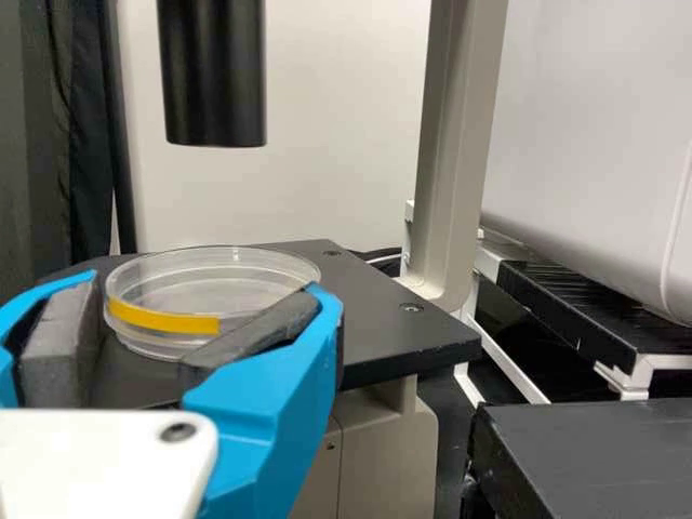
The microscope stage at 406,330 is at a depth of 217 millimeters.
Between the spot at pixel 40,249 and the spot at pixel 587,43, the greater distance from the camera belongs to the spot at pixel 40,249.
Of the spot at pixel 470,401 and the spot at pixel 518,58, the more distant from the viewpoint is the spot at pixel 470,401.
